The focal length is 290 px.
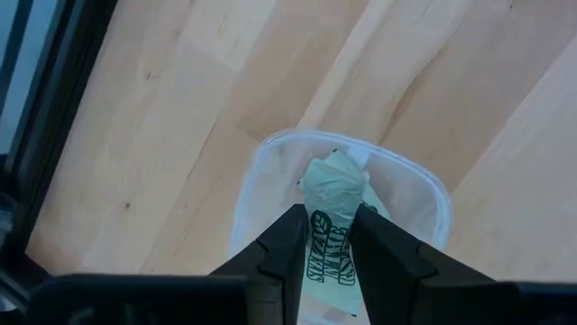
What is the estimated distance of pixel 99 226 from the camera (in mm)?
225

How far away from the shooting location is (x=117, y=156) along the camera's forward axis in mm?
214

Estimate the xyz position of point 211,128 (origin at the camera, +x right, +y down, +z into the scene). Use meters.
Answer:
(-0.053, -0.024, 0.193)

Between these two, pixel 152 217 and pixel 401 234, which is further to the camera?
pixel 152 217

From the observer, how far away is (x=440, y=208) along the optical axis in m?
0.17

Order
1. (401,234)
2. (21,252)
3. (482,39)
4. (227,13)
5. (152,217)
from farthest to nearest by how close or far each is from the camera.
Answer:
(21,252) → (152,217) → (227,13) → (482,39) → (401,234)

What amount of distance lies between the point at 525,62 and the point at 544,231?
0.09 m

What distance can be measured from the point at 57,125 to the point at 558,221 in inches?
12.89

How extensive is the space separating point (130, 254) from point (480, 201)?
0.790 ft

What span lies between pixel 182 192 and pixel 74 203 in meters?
0.10

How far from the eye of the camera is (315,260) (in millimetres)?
98

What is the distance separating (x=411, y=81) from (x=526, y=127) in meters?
0.06

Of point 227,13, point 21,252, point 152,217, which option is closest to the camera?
point 227,13

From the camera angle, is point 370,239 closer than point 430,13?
Yes

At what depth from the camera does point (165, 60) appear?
0.641 ft

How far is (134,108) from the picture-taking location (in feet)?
0.67

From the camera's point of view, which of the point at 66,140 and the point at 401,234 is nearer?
the point at 401,234

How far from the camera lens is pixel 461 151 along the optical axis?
0.527 feet

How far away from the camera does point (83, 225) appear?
0.751 ft

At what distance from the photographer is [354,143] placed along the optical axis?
17.2 cm

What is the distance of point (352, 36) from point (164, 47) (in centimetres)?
12.4

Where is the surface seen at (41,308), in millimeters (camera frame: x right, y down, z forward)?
(-31, 18, 36)

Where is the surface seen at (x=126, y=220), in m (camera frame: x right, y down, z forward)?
(-0.124, 0.042, 0.218)
